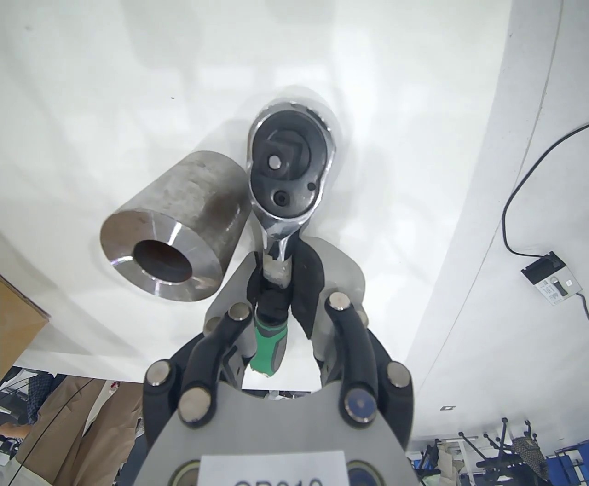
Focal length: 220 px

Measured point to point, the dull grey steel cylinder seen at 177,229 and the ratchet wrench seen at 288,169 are 1.5 in apart.
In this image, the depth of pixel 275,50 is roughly 2.7 in.
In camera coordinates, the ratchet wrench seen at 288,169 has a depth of 2.9 in.
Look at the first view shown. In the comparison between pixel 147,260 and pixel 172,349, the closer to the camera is pixel 147,260.
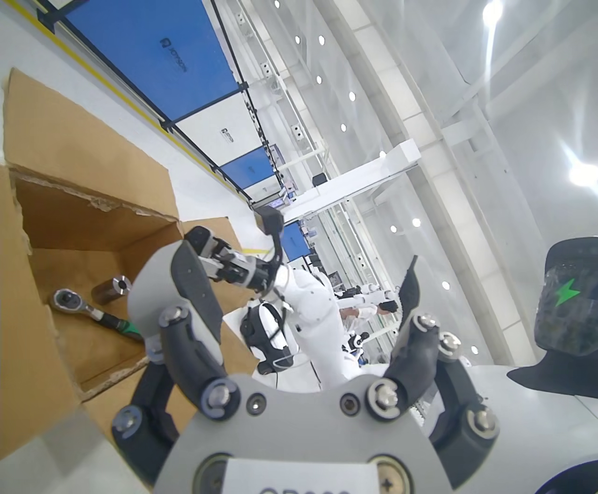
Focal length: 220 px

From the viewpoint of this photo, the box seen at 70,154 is 10.2 in away.
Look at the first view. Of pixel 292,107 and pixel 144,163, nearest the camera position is pixel 292,107.
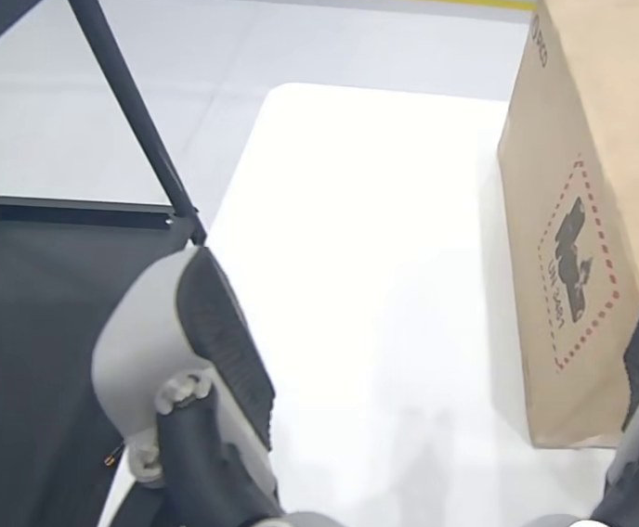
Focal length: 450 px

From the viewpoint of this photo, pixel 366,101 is 19.5 in away.
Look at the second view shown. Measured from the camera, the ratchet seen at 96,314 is 13.8 in away.
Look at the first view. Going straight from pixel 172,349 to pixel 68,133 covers 8.1 in.
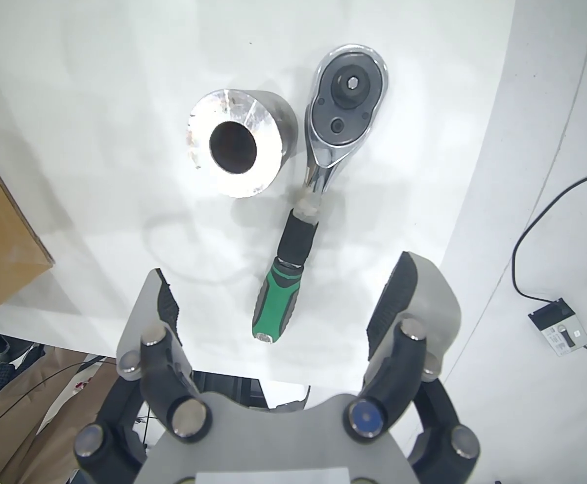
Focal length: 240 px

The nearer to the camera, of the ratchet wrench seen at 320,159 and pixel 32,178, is the ratchet wrench seen at 320,159.
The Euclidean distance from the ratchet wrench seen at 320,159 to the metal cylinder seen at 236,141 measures 1.6 in.
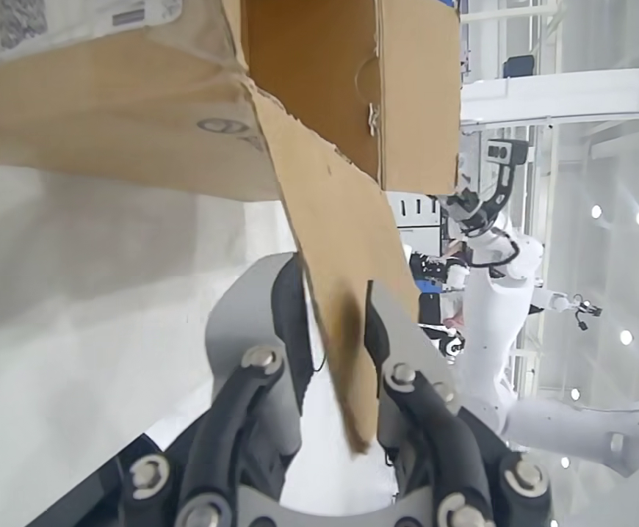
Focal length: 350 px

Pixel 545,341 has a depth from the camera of 225.0 in.
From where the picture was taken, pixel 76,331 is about 8.8 in away.
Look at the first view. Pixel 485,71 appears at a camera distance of 2.6 in.
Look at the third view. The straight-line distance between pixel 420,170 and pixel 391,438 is 10.0 in.
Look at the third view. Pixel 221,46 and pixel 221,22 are 7.1 in apart.
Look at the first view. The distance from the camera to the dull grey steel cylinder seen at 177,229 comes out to 2.3 in.
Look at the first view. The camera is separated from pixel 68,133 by 3.6 in.
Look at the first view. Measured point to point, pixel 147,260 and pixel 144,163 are 2.1 in apart.
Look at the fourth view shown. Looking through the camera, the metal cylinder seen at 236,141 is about 3.8 in away.
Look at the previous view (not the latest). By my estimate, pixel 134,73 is 5.0 in from the camera.
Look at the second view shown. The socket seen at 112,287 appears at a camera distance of 15.0 in.
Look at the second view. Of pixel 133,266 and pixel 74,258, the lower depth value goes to pixel 74,258.
